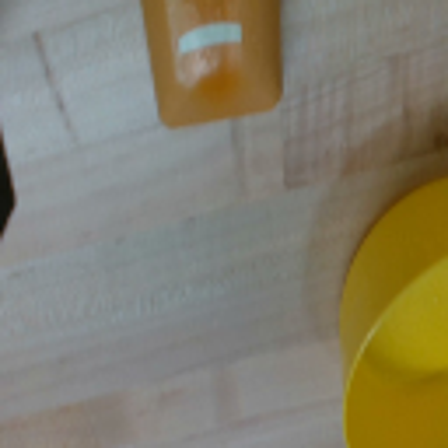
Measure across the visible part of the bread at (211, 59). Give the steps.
Real size ≈ 4.1 cm
Edge pixels: (152, 63), (278, 55)
Apparent size = √((278 − 152)² + (63 − 55)²) = 126 px
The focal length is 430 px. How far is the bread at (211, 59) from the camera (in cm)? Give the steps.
Distance = focal length × real size / apparent size = 430 × 4.1 / 126 = 14.0 cm
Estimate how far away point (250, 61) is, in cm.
13.8
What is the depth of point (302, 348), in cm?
22.4
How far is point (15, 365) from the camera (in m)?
0.222
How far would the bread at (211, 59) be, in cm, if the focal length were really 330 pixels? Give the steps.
Distance = focal length × real size / apparent size = 330 × 4.1 / 126 = 10.7 cm
